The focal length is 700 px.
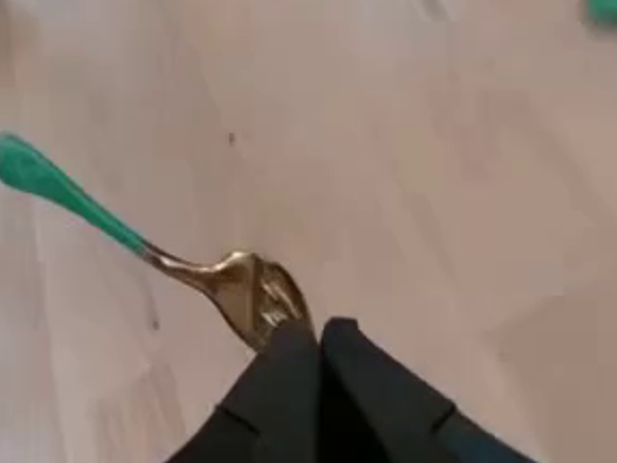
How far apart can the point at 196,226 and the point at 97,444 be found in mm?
84

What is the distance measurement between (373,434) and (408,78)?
0.191m

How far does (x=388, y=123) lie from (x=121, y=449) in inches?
5.56

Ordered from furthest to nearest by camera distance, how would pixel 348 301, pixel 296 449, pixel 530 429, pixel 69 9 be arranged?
1. pixel 69 9
2. pixel 348 301
3. pixel 530 429
4. pixel 296 449

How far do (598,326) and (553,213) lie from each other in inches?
1.39

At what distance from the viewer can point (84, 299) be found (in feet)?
0.874

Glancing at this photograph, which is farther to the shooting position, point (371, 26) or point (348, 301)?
point (371, 26)

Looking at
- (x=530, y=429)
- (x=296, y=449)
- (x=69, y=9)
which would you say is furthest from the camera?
(x=69, y=9)

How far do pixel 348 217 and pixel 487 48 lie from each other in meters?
0.073

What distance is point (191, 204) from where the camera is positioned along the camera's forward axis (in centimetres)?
26.4

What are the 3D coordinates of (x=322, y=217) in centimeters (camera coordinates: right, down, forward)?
(0.4, -0.5, 23.6)

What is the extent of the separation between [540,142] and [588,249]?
0.038m

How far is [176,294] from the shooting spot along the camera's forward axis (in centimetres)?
24.7

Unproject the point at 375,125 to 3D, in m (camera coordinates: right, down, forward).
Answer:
(0.023, -0.036, 0.243)

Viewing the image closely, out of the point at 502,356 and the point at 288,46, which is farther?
the point at 288,46

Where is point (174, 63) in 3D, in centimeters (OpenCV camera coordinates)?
(-6.0, -7.5, 30.8)

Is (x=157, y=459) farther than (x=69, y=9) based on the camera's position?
No

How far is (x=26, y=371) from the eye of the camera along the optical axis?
26.3 cm

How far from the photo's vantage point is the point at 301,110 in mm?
262

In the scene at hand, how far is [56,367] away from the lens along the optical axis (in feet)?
0.843

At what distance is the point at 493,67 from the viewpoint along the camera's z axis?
23.4 centimetres

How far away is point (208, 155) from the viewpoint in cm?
27.2

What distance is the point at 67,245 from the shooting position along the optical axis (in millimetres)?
285
